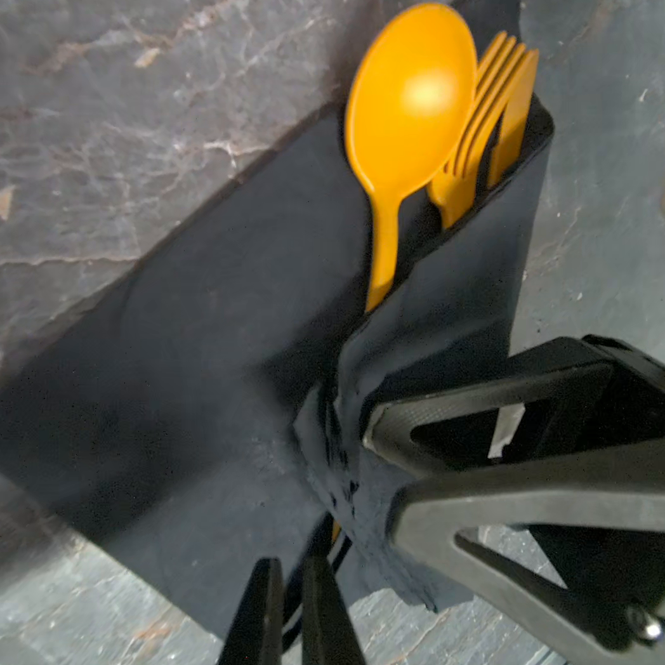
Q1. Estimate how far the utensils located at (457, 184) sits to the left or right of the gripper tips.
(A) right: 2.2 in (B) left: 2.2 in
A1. (A)

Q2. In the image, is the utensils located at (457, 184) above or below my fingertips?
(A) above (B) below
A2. (A)

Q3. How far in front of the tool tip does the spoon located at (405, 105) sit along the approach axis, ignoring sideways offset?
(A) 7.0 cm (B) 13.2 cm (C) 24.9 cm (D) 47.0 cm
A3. (A)

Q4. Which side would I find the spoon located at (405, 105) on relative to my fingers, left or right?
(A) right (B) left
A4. (A)

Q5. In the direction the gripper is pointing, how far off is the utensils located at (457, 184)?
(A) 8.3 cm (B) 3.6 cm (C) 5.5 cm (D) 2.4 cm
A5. (A)

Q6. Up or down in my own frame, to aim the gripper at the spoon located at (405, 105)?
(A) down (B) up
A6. (B)

